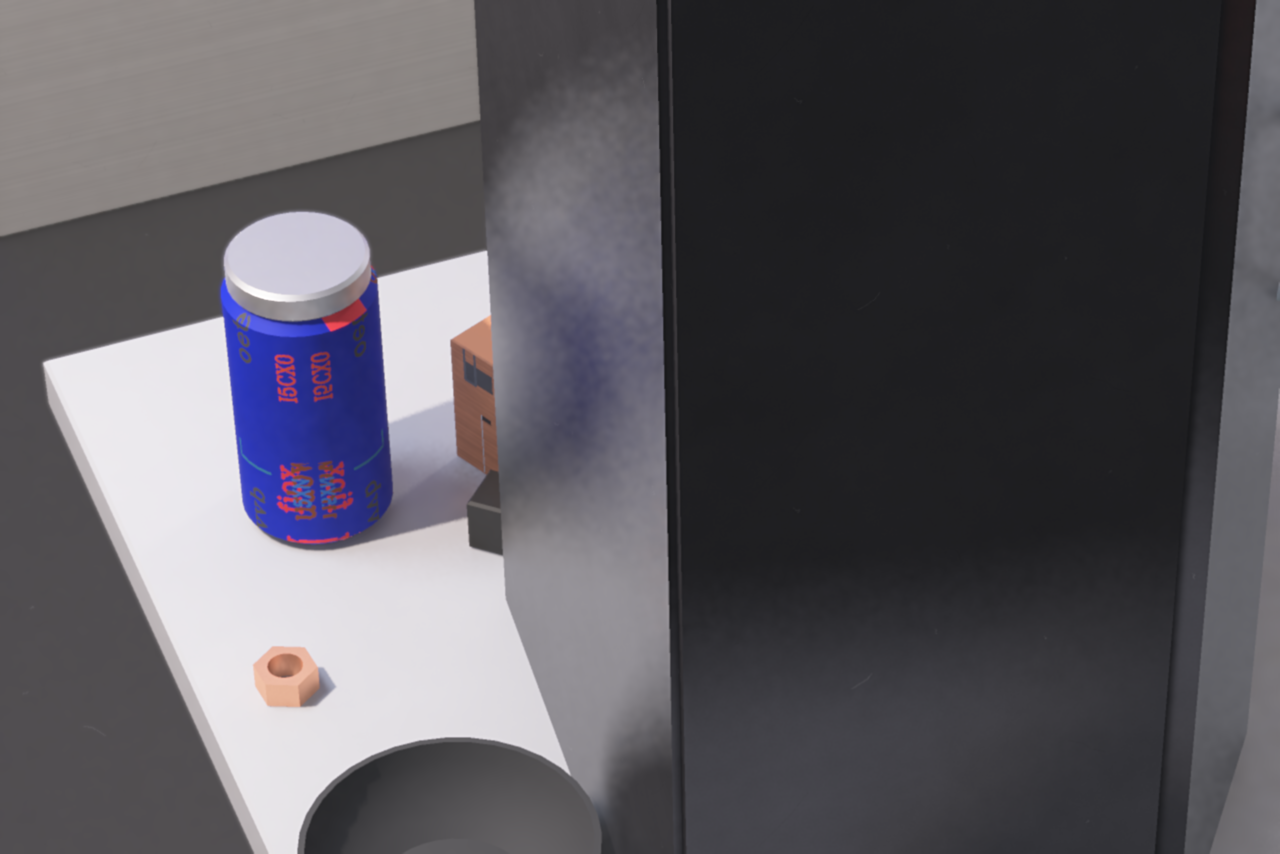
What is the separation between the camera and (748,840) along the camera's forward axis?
5.632 ft

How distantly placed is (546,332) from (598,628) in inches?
4.86

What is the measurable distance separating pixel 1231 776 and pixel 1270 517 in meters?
0.186

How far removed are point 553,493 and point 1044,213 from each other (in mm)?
352

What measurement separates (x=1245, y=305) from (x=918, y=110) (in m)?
0.201

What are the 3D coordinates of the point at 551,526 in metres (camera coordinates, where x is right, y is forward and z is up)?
(-0.038, 1.860, -0.042)

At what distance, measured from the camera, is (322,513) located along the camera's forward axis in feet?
6.675

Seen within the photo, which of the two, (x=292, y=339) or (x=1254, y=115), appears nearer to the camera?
(x=1254, y=115)

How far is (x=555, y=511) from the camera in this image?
72.56 inches

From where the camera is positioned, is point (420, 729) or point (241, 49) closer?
point (420, 729)

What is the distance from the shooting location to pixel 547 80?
1.680 meters

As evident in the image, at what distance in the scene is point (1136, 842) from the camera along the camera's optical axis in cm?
177.8

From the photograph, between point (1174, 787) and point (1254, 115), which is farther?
point (1174, 787)

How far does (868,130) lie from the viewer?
1.512 metres

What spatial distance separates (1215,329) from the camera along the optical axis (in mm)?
1615

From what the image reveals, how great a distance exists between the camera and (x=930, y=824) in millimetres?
1739

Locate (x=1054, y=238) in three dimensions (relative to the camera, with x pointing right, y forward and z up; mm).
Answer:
(149, 1565, 68)
